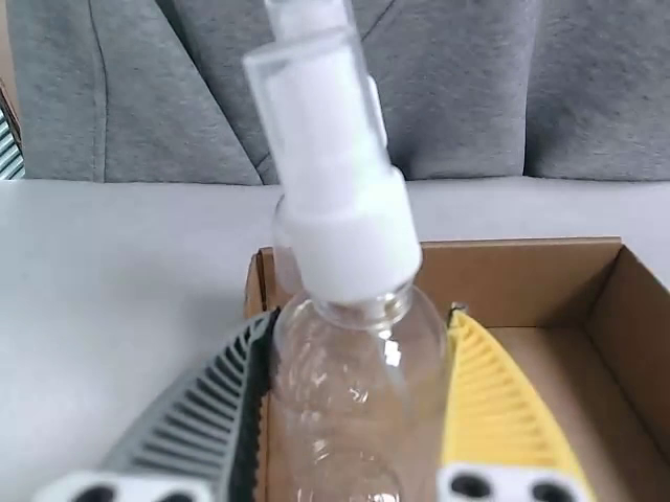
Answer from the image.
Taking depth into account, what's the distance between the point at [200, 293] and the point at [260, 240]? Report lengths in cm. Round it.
My estimate is 7 cm.
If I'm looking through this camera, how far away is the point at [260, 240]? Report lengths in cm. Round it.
I'd estimate 33 cm.
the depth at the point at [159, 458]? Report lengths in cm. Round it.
The depth is 8 cm.
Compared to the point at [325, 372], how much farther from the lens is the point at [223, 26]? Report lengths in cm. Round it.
Around 21 cm deeper.
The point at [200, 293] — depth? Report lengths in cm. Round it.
The depth is 27 cm.
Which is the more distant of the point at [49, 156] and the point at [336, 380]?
The point at [49, 156] is the farther one.
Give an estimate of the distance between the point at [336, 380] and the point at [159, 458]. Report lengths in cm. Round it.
I get 4 cm.
